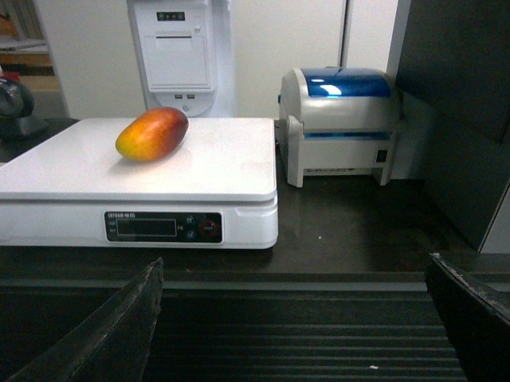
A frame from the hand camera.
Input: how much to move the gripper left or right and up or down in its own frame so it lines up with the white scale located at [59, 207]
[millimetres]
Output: 235 mm left, then 117 mm down
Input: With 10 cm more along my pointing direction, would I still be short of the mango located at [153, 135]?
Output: yep
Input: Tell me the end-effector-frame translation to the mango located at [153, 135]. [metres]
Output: 0.14 m left, then 0.06 m down, then 0.30 m forward
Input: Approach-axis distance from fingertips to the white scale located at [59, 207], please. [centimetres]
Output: 22 cm
